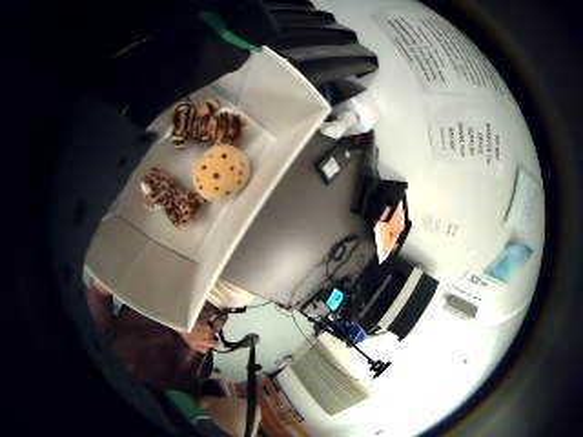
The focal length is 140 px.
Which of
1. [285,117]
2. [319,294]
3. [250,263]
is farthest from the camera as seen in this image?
[319,294]

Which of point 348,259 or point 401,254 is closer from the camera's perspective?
point 348,259

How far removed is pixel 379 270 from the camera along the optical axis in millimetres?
964

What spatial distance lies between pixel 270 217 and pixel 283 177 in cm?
11.8

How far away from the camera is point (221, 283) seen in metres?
0.47

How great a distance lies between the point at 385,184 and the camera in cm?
57.8

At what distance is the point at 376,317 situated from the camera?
800 mm

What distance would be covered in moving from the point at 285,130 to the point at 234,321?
6.771 feet

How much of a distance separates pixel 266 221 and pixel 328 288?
49.3cm

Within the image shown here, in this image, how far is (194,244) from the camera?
240mm

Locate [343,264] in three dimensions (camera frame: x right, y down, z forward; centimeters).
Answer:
(23.1, 26.5, 62.0)

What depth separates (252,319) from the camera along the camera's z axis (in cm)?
145.6

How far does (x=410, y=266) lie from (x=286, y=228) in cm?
134.2

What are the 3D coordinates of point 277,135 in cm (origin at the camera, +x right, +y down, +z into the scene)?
(-3.9, -16.4, 27.7)

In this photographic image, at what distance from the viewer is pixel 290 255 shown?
0.45 meters

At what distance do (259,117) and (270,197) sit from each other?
0.20 meters

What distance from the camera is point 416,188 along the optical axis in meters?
0.48

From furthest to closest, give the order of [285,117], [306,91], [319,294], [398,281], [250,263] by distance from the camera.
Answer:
1. [398,281]
2. [319,294]
3. [250,263]
4. [285,117]
5. [306,91]

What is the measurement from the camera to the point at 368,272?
1005 mm

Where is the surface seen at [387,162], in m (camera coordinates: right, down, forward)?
(0.400, -0.209, 0.515)

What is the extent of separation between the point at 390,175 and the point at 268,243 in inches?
23.82

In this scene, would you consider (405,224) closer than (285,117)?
No

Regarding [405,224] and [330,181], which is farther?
[405,224]
